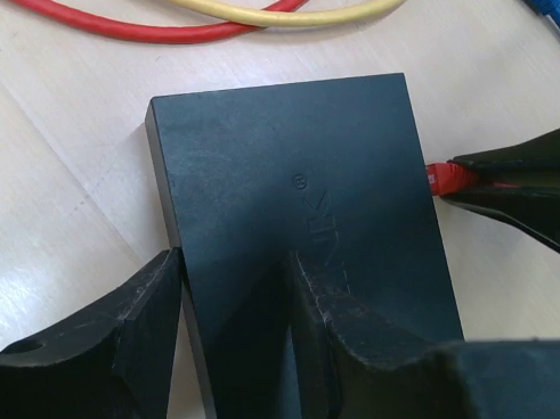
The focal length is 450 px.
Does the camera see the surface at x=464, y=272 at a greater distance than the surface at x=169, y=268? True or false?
true
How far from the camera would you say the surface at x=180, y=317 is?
156mm
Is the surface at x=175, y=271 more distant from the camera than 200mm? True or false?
false
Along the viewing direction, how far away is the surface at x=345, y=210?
158mm
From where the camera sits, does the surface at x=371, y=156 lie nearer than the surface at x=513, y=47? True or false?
true
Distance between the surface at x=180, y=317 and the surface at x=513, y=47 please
211mm
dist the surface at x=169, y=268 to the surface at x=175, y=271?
8mm
